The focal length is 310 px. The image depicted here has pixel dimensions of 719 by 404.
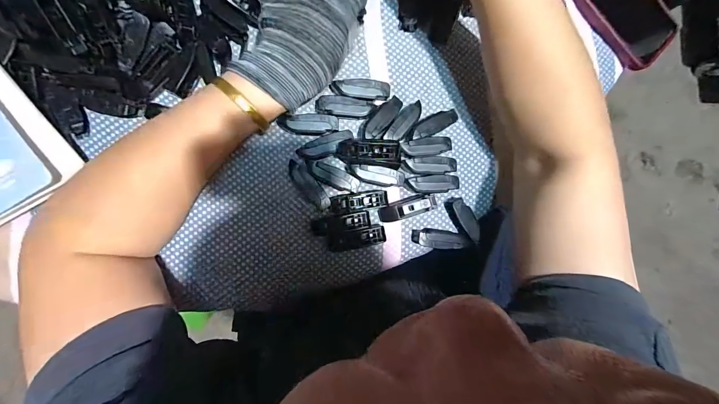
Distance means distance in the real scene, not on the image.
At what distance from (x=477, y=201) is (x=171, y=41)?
1.060ft

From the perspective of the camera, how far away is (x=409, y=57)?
32.3 centimetres

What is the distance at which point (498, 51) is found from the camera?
0.245 meters

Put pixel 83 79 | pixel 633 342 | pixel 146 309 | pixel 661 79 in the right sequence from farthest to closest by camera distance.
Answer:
pixel 661 79
pixel 83 79
pixel 146 309
pixel 633 342

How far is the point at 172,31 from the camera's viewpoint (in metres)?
0.269

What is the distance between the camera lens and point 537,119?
0.829 feet

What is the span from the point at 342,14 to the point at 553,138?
192mm

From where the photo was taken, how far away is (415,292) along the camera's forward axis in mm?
353

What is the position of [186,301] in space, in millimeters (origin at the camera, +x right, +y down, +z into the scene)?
(-158, 91, 287)

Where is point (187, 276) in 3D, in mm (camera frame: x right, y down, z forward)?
(-158, 69, 290)

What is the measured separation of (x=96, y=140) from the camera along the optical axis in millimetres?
278

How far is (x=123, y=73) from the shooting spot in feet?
0.866

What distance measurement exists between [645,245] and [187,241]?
1.927 meters

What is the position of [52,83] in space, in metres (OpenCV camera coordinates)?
(-0.250, -0.096, 0.255)

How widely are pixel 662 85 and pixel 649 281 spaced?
891mm

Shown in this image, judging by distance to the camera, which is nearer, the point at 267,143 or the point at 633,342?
the point at 633,342

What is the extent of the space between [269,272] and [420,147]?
0.188 m

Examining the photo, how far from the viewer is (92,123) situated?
0.277 m

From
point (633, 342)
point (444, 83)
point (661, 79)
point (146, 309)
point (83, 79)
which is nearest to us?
point (633, 342)

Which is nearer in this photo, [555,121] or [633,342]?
[633,342]

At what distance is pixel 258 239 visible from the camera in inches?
11.73

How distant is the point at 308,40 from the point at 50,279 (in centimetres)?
25.0

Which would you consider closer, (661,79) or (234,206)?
(234,206)
